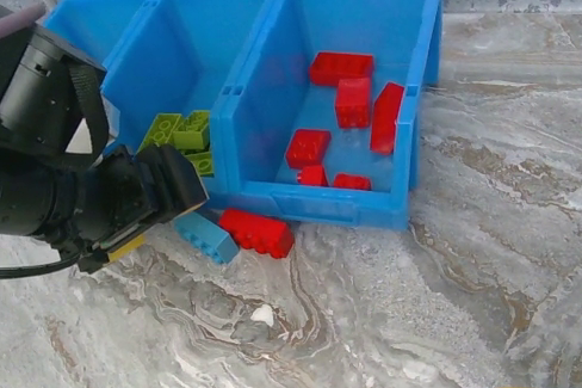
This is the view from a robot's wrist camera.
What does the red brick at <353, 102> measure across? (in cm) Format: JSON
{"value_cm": 3.3}

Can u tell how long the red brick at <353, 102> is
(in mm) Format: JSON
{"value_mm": 50}

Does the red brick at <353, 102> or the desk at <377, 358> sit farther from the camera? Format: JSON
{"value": "red brick"}

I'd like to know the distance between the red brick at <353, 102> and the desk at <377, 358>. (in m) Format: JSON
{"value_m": 0.247}

